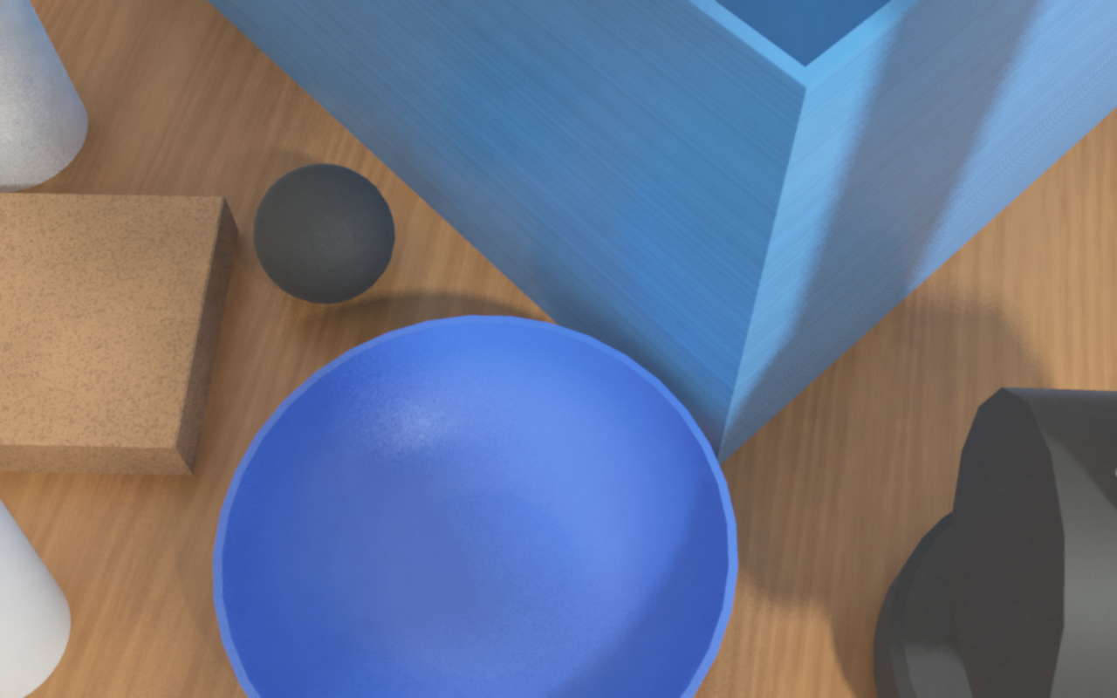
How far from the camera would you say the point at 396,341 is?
0.463 m

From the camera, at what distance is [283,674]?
42.1 centimetres

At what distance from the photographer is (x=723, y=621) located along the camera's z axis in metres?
0.407

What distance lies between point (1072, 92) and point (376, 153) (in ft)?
0.957

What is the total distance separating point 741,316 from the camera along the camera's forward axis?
0.390 m

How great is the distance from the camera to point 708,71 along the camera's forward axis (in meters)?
0.321

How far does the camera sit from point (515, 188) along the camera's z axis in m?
0.464

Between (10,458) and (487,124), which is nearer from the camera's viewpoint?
(487,124)

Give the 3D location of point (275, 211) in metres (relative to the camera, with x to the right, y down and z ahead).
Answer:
(-0.110, -0.053, 0.484)

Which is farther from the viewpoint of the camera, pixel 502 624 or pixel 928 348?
pixel 928 348

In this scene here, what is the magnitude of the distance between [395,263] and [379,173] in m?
0.050

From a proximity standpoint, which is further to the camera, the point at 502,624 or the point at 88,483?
the point at 88,483

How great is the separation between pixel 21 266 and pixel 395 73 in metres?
0.171

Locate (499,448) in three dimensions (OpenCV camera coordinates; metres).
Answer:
(-0.023, 0.038, 0.483)

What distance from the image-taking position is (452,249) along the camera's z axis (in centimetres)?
53.7

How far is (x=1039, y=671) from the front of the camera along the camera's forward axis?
0.310 metres
